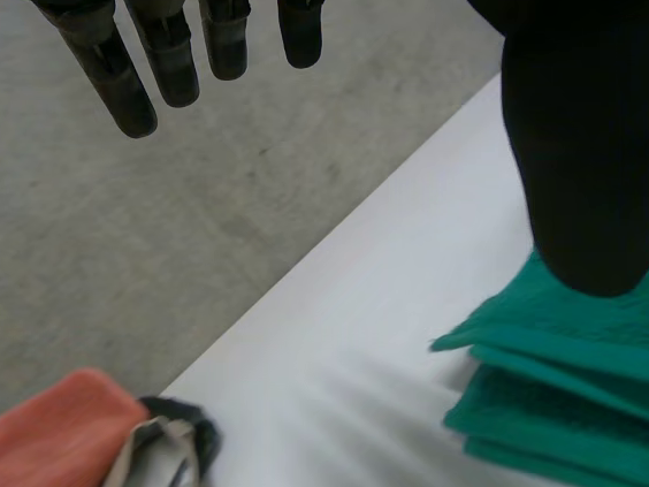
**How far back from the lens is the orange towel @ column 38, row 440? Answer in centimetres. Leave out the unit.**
36.5

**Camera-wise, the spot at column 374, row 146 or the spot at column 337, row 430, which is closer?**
spot at column 337, row 430

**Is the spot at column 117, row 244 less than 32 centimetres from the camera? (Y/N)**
N

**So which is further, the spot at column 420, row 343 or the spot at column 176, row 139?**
spot at column 176, row 139

